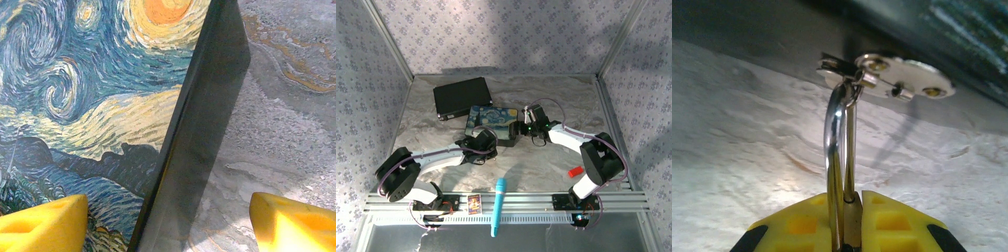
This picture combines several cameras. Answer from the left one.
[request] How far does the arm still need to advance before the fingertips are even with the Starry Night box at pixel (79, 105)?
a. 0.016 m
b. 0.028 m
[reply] b.
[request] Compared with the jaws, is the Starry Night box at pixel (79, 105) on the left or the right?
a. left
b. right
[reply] a.
